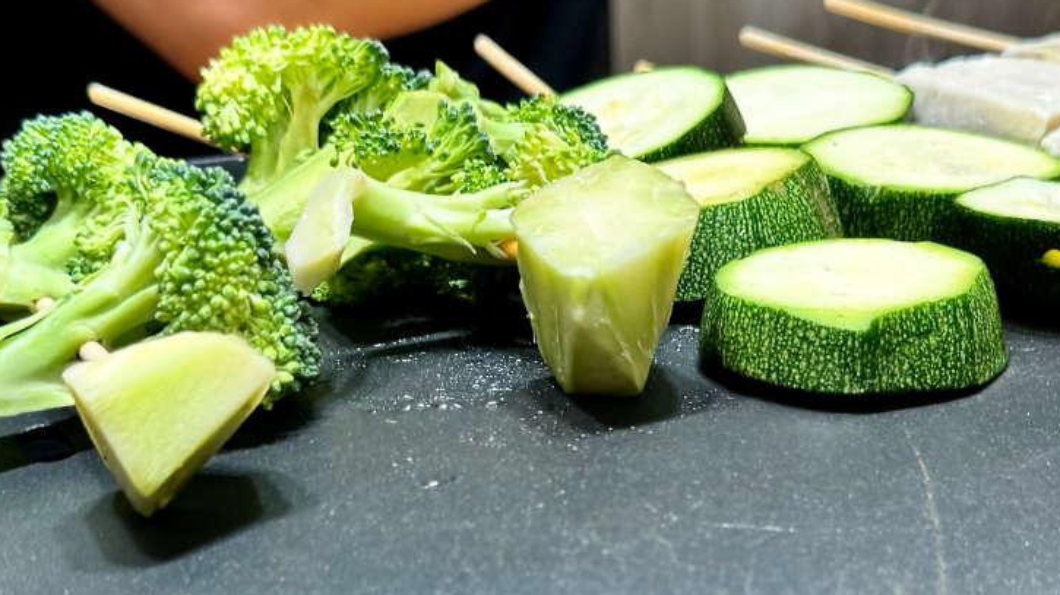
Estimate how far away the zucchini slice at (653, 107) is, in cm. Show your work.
Edge pixels: (570, 104), (721, 76)
True size ~ 3.1 cm
Size in pixels = sqrt((721 - 570)**2 + (104 - 76)**2) = 154 px
Focal length ~ 2230 px
Distance = focal length * true size / size in pixels = 2230 * 3.1 / 154 = 44.9 cm
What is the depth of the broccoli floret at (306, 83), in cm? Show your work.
Edge pixels: (244, 181), (387, 51)
True size ~ 3.5 cm
Size in pixels = sqrt((387 - 244)**2 + (181 - 51)**2) = 193 px
Distance = focal length * true size / size in pixels = 2230 * 3.5 / 193 = 40.4 cm
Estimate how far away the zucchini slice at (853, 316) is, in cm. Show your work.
Edge pixels: (700, 322), (1002, 322)
True size ~ 4.9 cm
Size in pixels = 1002 - 700 = 302 px
Distance = focal length * true size / size in pixels = 2230 * 4.9 / 302 = 36.2 cm
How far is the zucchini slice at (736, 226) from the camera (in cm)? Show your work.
Edge pixels: (686, 257), (842, 229)
True size ~ 2.9 cm
Size in pixels = sqrt((842 - 686)**2 + (257 - 229)**2) = 158 px
Distance = focal length * true size / size in pixels = 2230 * 2.9 / 158 = 40.9 cm
